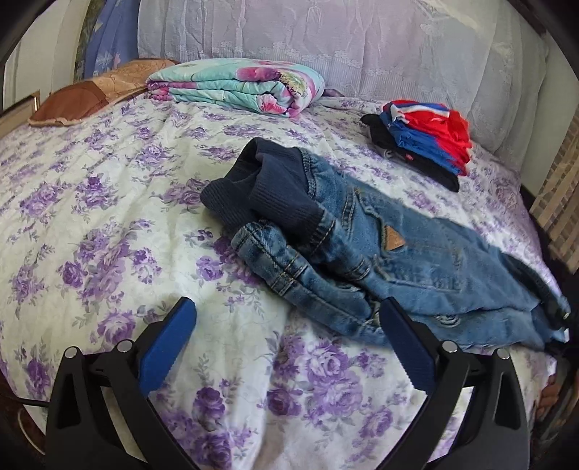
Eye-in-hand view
So how far away from us is point (342, 209) in this picture (cm)? Round it. 17 cm
Say which is more distant from the camera: point (214, 351) or point (97, 196). Point (97, 196)
Roughly how far is point (306, 212) from point (97, 196) in the actual scene (cm)? Round it. 18 cm
How far back from the lens is point (351, 323) (cm)? Round it. 12 cm
Depth estimate for point (306, 212), please. In cm, please. Round it. 12 cm
Length of the straight line joining point (199, 381) and point (351, 323) (cm)? Round it. 9 cm
What's the camera's distance to point (168, 308) (cm)? Round it. 10 cm
